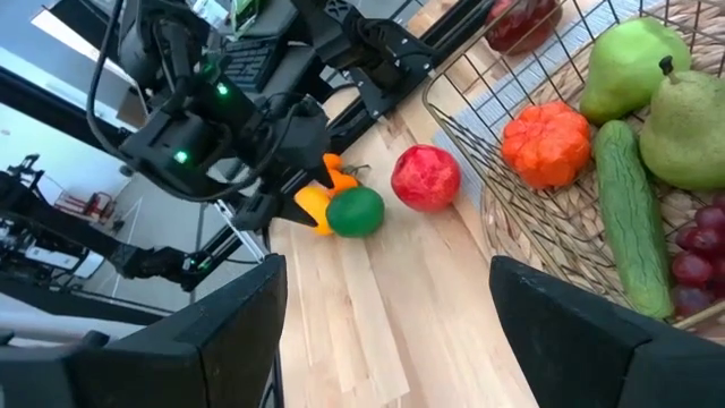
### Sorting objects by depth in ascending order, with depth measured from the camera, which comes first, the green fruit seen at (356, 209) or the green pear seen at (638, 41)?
the green pear

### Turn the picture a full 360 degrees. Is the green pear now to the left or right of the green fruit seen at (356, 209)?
right

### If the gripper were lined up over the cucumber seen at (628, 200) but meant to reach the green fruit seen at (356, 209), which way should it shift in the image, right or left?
left

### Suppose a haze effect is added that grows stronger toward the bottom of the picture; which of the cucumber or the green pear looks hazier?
the cucumber

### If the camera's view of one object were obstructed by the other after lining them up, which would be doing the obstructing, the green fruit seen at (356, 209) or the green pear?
the green pear

